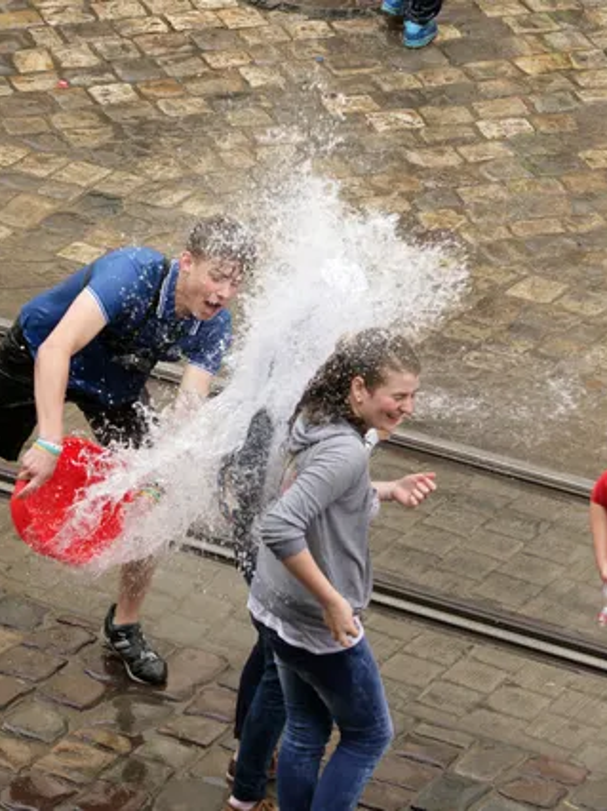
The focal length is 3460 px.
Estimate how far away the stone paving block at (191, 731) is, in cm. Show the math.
Edges: (158, 730), (226, 725)
Physical size ≈ 24.7 cm
Apparent size = √((226 − 158)² + (730 − 725)²) = 68 px
Depth = focal length × physical size ÷ apparent size = 3460 × 24.7 ÷ 68 = 1256.8 cm
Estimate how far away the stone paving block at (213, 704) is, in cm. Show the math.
Edges: (185, 708), (233, 719)
Physical size ≈ 18.1 cm
Apparent size = √((233 − 185)² + (719 − 708)²) = 49 px
Depth = focal length × physical size ÷ apparent size = 3460 × 18.1 ÷ 49 = 1278.1 cm
